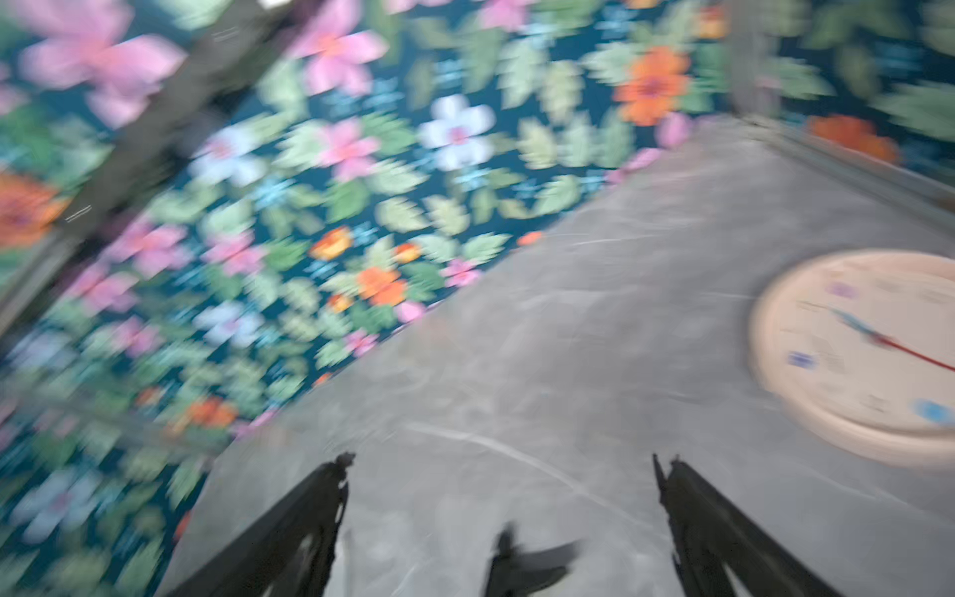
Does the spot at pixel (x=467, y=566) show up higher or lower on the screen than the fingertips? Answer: Lower
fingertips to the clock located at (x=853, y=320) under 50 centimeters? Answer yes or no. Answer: Yes
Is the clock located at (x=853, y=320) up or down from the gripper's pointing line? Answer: Down
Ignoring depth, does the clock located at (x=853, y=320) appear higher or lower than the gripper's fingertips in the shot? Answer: Higher
